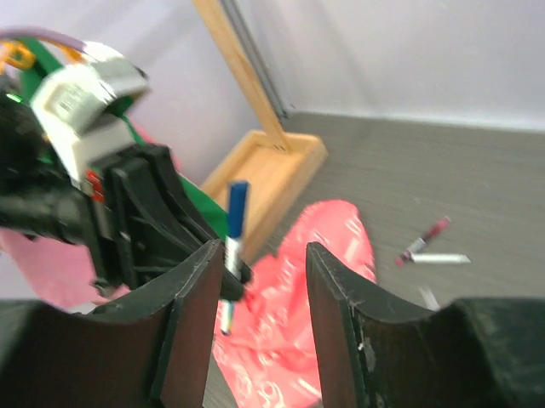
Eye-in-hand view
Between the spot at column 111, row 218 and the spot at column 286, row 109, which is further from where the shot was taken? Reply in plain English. Farther: the spot at column 286, row 109
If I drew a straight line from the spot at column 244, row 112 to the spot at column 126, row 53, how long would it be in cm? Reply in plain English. roughly 34.9 cm
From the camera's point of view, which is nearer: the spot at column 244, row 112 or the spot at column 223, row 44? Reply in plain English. The spot at column 223, row 44, it seems.
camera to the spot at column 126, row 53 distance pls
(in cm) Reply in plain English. Roughly 69.6 cm from the viewpoint.
